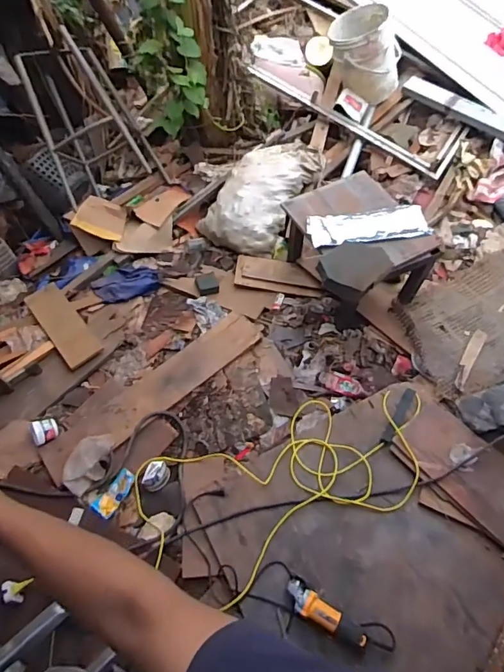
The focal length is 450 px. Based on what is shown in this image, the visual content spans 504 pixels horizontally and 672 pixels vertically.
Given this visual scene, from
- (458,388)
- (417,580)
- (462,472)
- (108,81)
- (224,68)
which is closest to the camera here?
(417,580)

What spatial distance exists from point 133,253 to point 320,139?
3.906 ft

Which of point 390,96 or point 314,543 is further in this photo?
point 390,96

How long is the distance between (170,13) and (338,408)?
1670 mm

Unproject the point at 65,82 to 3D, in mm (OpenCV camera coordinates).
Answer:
(-922, -1256, 2249)

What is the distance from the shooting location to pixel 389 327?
6.431 ft

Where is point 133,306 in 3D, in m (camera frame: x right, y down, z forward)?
(-0.549, -0.135, 2.108)

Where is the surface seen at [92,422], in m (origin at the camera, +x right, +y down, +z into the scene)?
(-0.615, 0.331, 1.745)

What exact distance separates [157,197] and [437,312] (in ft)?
4.822

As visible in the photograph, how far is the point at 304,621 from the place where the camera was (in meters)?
1.368

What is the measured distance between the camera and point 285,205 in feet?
6.068

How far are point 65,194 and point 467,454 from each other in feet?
6.851

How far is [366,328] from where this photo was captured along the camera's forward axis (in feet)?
6.455

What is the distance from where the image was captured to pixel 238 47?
6.712ft

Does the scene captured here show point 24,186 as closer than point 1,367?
No

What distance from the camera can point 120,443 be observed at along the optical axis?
1695 millimetres

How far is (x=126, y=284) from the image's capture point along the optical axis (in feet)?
7.043

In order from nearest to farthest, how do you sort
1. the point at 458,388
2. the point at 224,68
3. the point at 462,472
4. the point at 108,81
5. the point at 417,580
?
the point at 417,580, the point at 462,472, the point at 458,388, the point at 224,68, the point at 108,81

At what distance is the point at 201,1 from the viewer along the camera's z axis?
6.158 feet

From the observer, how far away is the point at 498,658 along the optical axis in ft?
4.161

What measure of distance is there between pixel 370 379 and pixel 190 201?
4.021ft

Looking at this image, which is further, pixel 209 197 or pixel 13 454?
pixel 209 197

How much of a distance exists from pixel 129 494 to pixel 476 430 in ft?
4.169
